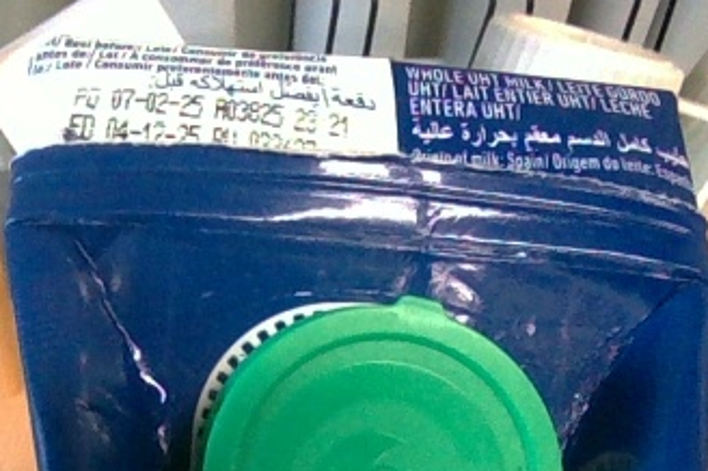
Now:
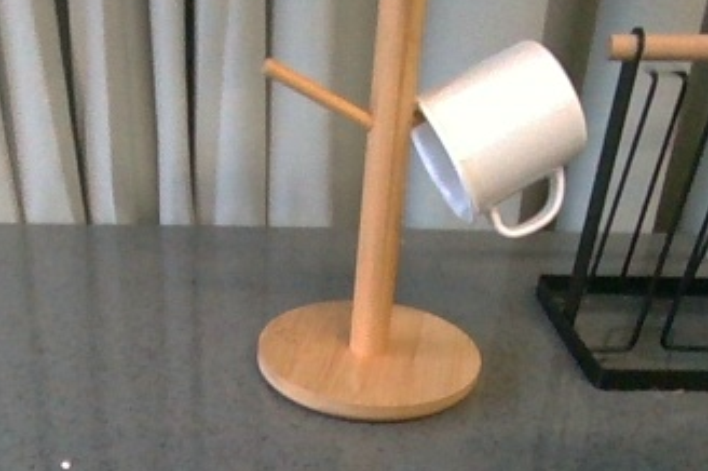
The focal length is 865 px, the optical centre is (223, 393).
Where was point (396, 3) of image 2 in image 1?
out of view
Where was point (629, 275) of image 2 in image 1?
hidden
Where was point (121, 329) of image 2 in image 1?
out of view
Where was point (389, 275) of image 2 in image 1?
out of view
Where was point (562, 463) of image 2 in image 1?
out of view
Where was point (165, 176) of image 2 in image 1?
out of view
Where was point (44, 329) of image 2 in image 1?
out of view
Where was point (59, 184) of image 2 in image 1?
out of view
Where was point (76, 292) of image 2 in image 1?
out of view
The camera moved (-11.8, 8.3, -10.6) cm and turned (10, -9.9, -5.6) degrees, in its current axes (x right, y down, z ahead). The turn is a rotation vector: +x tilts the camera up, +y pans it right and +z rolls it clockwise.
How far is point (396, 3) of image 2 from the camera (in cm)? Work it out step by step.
Same point in image 1: out of view, so can't triangulate
Estimated depth ≈ 38.7 cm
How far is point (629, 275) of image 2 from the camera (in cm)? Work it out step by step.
Same point in image 1: hidden, so can't triangulate
Estimated depth ≈ 60.8 cm
